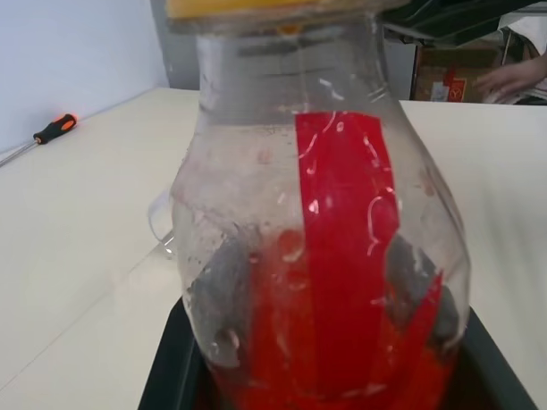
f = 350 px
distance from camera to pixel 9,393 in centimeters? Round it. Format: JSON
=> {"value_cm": 21}
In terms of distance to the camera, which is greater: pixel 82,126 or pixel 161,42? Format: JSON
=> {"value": "pixel 161,42"}
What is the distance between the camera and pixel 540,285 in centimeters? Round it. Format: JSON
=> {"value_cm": 24}
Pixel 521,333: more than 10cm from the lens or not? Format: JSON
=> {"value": true}
